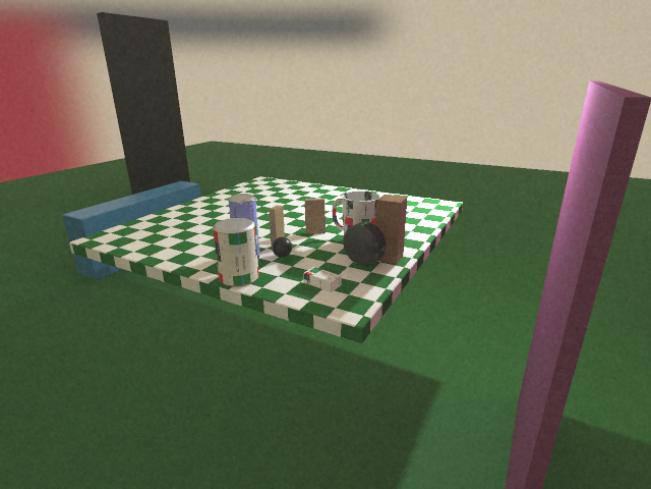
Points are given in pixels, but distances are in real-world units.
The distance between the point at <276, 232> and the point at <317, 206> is 13.5 centimeters.
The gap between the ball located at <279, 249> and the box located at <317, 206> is 11.5 centimeters.
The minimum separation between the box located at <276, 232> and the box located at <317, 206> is 8.1 centimeters.
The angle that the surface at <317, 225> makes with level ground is 90 deg.
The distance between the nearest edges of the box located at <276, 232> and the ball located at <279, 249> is 1.4 centimeters.
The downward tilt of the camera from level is 23 deg.
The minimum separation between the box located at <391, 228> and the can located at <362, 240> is 0.9 centimeters.
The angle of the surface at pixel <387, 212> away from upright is 0 deg.
